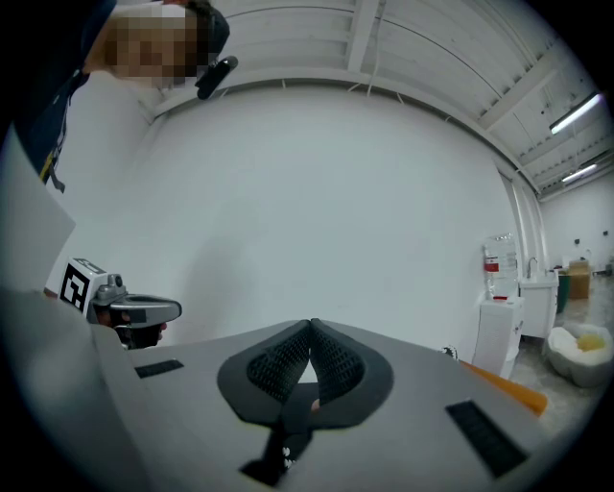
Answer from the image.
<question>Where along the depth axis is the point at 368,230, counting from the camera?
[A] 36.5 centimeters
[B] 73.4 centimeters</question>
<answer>B</answer>
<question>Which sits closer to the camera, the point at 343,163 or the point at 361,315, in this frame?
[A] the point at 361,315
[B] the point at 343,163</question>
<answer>A</answer>
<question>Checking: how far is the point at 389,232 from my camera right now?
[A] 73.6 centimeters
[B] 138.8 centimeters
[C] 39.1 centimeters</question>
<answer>A</answer>
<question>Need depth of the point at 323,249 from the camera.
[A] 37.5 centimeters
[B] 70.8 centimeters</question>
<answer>B</answer>
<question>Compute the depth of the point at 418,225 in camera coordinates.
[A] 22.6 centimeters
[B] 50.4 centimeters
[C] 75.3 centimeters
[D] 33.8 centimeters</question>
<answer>C</answer>
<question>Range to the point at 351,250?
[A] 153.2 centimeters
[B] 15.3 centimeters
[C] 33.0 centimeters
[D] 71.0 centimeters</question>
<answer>D</answer>
